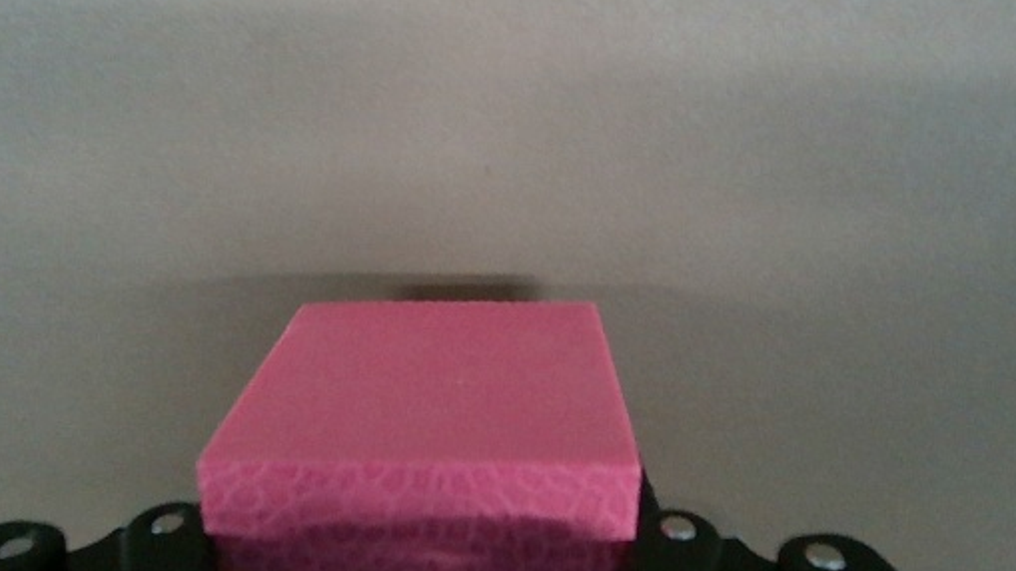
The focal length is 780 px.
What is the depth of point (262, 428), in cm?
11.5
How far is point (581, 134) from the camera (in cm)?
17.4
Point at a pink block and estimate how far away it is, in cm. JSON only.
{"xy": [422, 474], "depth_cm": 10.6}
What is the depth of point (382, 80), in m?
0.171
